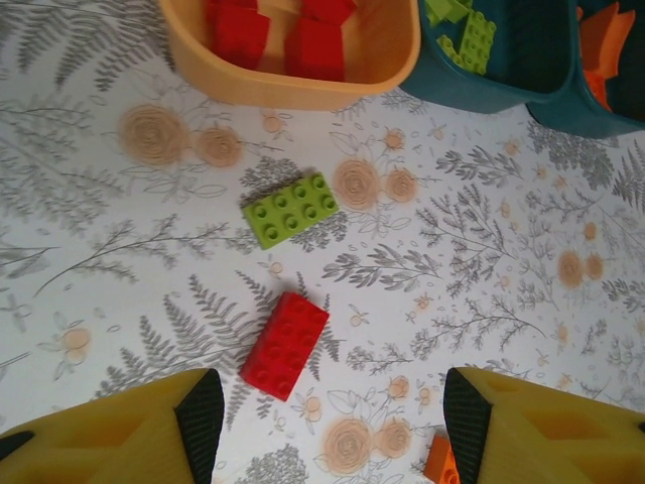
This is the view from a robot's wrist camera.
side shift to align with the red brick at x=285, y=346 = left 0.028 m
camera-to-red brick at x=285, y=346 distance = 0.251 m
